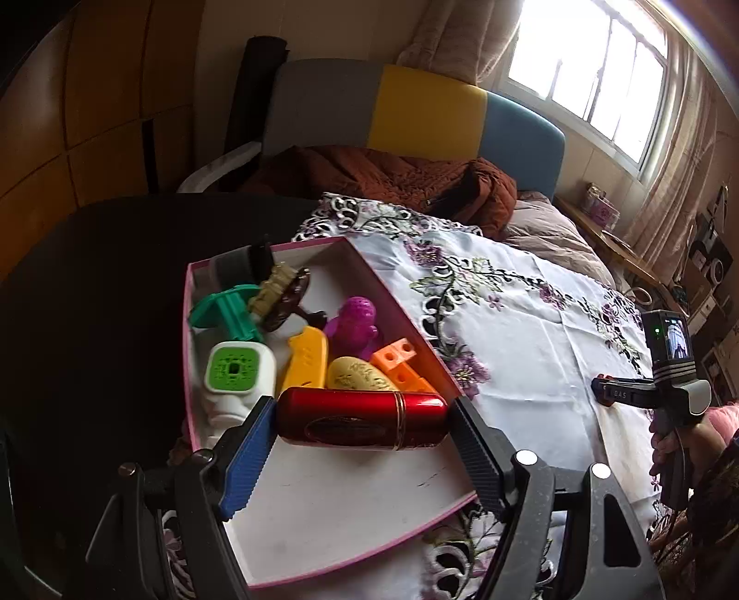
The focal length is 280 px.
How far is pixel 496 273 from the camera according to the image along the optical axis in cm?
41.0

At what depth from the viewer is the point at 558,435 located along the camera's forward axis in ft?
0.729

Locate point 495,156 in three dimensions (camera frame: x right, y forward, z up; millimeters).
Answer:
(474, 809, 593)

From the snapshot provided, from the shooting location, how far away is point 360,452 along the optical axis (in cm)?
19.0

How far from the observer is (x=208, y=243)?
13.64 inches

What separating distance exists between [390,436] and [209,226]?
0.416 m

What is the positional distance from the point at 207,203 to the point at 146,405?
39.3cm

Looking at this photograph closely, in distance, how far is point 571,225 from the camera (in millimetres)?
656

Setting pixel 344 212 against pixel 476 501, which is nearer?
pixel 476 501

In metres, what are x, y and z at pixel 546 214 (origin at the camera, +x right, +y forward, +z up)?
(0.554, 0.685, 0.326)

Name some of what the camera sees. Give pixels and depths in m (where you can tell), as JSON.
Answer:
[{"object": "red glossy case", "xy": [363, 418], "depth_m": 0.104}, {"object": "yellow toy", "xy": [304, 359], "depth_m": 0.209}, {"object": "barred window", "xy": [591, 78]}]

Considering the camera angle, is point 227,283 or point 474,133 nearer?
point 227,283

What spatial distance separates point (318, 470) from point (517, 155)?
1121 mm

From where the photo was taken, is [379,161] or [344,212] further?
[379,161]

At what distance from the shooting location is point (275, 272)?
0.226 m

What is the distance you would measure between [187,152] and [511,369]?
4.969ft

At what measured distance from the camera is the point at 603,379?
273 mm

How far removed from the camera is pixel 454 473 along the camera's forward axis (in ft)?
0.606
